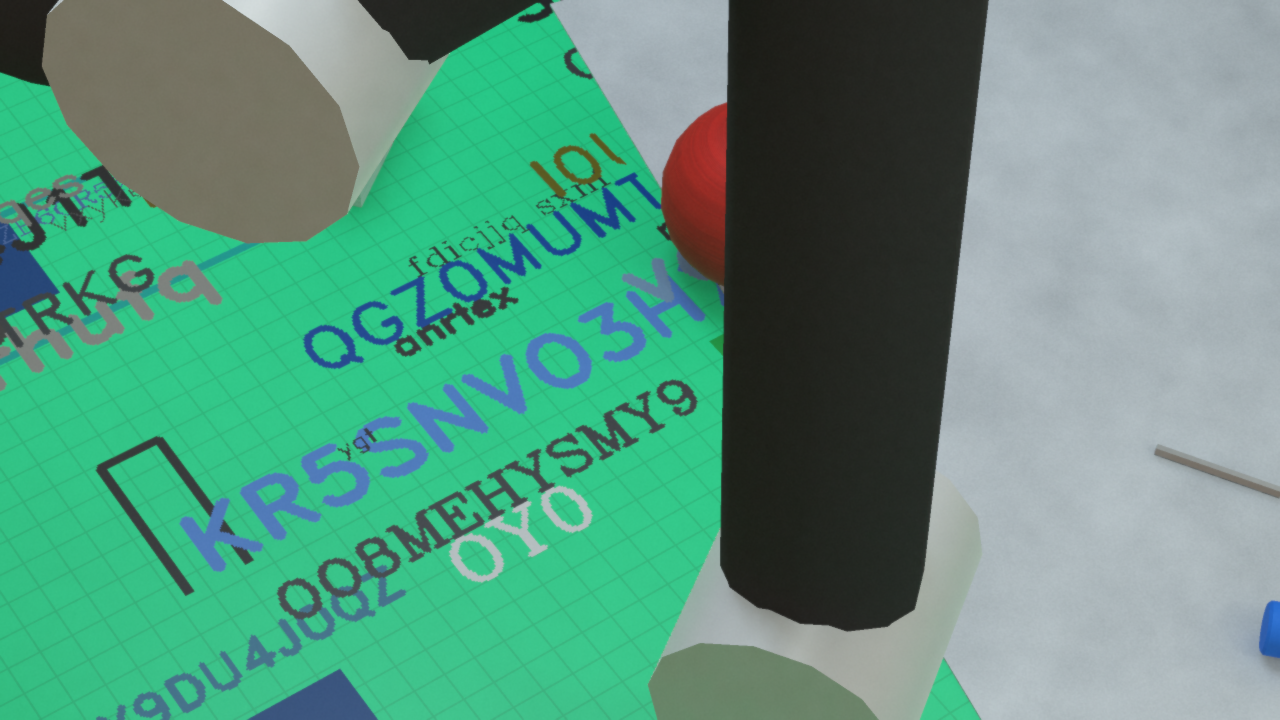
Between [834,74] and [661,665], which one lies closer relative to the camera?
[834,74]

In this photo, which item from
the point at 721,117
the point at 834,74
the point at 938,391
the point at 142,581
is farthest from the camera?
the point at 721,117

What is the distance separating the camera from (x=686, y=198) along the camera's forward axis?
0.92 meters

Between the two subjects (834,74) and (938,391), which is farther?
(938,391)

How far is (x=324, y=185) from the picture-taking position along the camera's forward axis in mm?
519

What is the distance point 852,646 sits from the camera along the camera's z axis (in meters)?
0.67

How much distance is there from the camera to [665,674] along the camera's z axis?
68.5cm

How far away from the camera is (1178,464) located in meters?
0.91

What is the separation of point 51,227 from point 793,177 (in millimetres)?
483

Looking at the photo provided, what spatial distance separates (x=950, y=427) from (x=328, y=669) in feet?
0.76

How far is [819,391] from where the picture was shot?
597mm

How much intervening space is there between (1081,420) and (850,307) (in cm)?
36.4

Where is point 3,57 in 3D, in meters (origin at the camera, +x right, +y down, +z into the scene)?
(-0.135, -0.064, 0.563)

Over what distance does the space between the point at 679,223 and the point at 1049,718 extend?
0.704ft

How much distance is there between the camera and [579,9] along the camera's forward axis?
1.05m

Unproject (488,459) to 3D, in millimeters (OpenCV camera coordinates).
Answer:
(-51, 34, 904)

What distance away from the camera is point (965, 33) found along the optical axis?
1.734ft

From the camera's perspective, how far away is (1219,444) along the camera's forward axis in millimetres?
917

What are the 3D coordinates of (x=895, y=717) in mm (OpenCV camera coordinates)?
(64, 90, 669)

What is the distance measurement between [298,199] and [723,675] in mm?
207

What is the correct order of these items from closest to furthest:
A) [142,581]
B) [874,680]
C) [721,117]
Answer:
1. [874,680]
2. [142,581]
3. [721,117]

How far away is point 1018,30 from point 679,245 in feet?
0.65
